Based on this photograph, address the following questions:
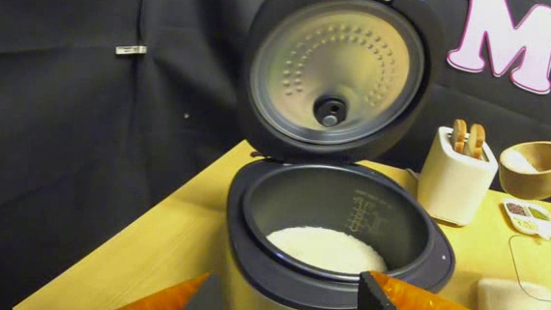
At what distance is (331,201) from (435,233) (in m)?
0.159

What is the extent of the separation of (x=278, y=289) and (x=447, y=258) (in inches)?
6.77

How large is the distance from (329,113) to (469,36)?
2.015ft

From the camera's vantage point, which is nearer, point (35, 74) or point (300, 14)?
point (300, 14)

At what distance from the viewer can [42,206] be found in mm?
638

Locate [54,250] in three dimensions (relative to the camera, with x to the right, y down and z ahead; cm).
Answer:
(-64.8, 32.7, 69.2)

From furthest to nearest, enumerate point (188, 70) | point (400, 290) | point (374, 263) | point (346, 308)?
point (188, 70)
point (374, 263)
point (346, 308)
point (400, 290)

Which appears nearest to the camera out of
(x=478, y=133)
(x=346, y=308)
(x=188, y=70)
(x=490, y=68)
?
(x=346, y=308)

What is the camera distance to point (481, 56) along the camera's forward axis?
0.660 m

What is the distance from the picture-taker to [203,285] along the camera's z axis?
0.436 ft

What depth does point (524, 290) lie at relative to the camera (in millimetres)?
330

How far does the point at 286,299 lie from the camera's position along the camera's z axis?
20.8cm

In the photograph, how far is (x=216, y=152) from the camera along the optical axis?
39.38 inches

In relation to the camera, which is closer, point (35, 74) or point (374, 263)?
point (374, 263)

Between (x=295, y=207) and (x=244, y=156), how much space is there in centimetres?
38.3

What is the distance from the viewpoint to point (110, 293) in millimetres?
318

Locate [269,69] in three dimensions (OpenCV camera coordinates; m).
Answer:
(-0.007, -0.106, 0.324)

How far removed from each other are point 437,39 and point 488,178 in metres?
0.364

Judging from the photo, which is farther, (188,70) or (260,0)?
(188,70)

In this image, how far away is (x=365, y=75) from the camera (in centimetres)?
34.4

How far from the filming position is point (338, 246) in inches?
15.64

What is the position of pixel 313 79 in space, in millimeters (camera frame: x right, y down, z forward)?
(44, -99, 345)

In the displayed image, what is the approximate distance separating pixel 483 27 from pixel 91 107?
1105 millimetres
